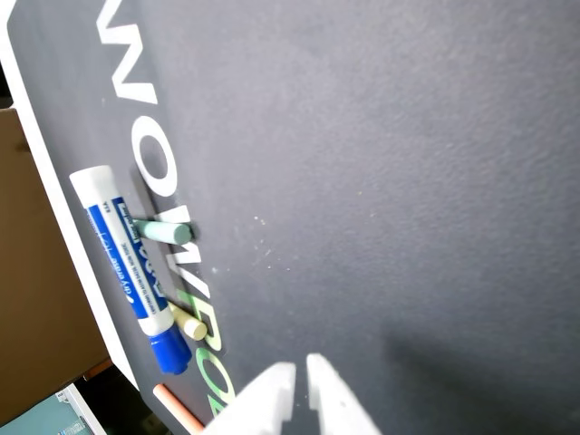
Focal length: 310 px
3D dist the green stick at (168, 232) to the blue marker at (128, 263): 1.3 inches
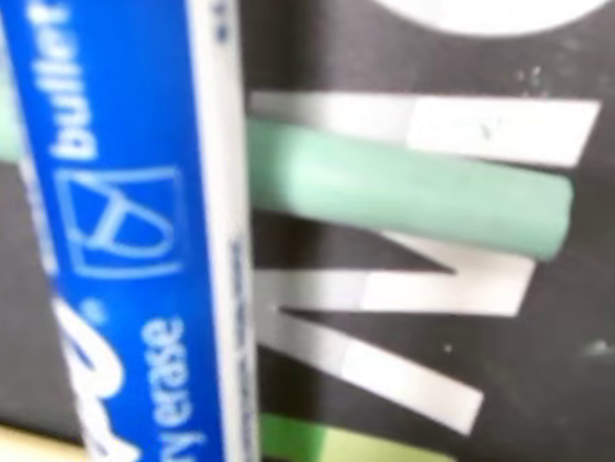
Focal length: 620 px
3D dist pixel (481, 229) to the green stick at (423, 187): 0.3 inches
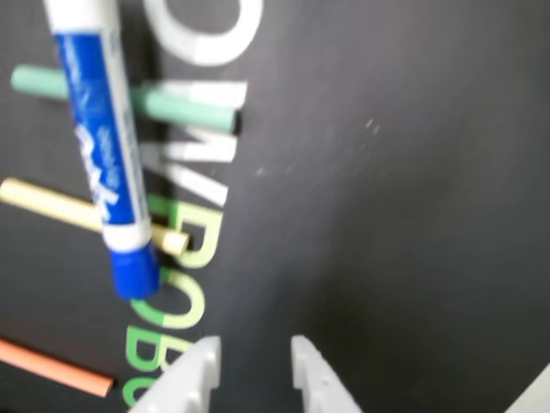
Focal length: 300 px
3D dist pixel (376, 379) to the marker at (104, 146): 6.7 inches
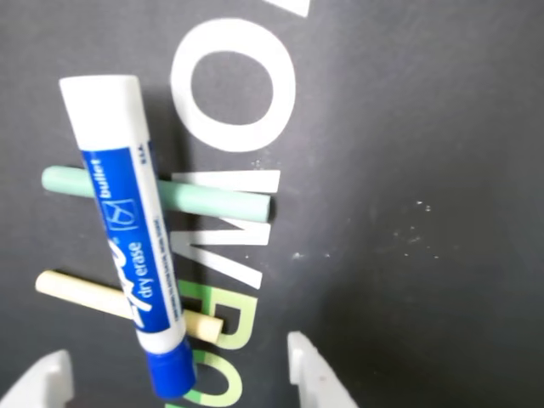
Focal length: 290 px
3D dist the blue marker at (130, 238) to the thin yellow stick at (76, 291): 2.4 inches
